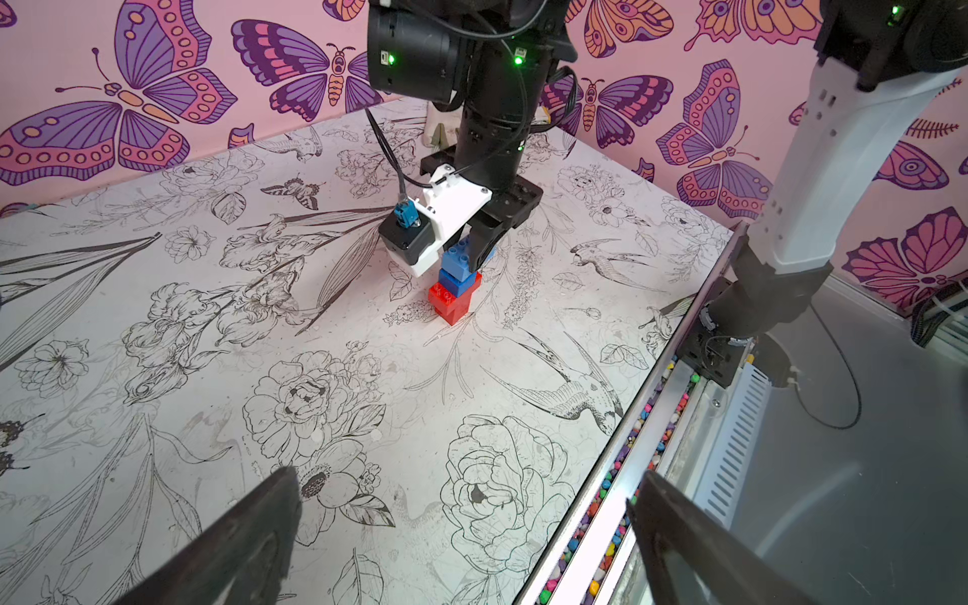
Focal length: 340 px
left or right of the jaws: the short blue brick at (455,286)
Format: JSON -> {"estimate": "left"}
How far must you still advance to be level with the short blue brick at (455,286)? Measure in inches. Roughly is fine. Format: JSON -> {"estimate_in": 11}
